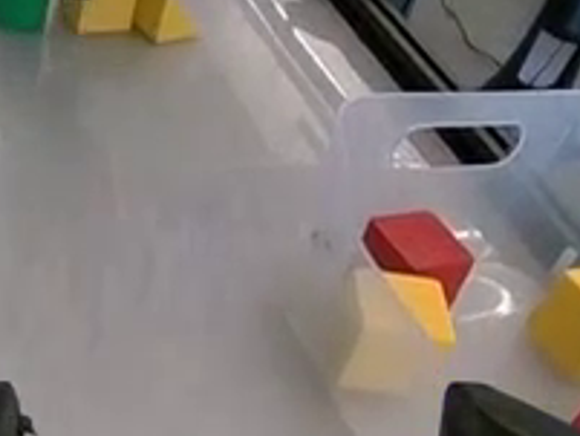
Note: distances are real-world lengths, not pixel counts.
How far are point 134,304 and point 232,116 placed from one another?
146mm

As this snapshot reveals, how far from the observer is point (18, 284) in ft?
1.06

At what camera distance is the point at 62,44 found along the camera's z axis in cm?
46.0

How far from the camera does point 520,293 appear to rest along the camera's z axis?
1.326ft

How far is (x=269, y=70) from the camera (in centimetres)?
50.0

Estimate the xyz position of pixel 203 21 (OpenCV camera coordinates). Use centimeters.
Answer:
(-4.9, -10.7, 52.3)

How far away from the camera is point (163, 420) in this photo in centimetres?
29.8

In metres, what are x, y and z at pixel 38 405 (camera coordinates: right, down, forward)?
(-0.079, 0.059, 0.285)

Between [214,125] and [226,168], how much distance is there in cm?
3.4

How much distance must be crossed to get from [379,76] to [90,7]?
0.16 metres

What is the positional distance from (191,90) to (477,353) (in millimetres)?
188

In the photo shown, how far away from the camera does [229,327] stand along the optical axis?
13.46 inches

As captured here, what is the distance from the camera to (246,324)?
345mm

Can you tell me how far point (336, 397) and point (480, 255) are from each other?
111 mm

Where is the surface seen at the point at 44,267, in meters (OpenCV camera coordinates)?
(-0.090, 0.018, 0.335)

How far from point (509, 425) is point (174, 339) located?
0.24 meters

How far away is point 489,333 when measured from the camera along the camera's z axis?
38.0cm

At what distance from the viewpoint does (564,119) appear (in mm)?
382
